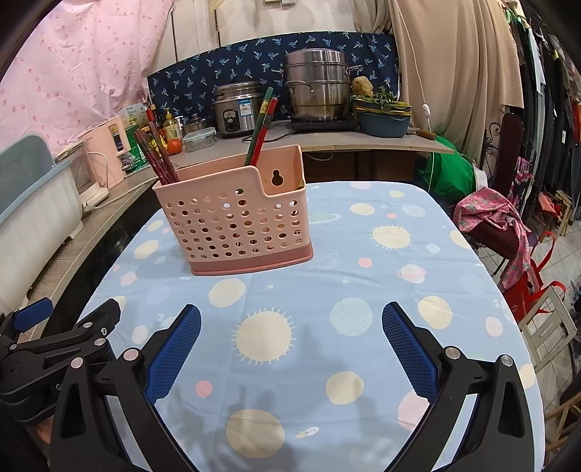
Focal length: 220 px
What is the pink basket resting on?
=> The pink basket is on the table with the light blue dotted cover.
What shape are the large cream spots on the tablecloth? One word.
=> Round
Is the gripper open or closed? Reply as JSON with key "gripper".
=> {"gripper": "open"}
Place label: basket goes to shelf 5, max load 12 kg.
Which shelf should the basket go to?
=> Shelf 5
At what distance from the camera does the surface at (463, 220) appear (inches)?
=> 31.2 inches.
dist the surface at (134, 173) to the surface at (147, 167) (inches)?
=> 2.3 inches.
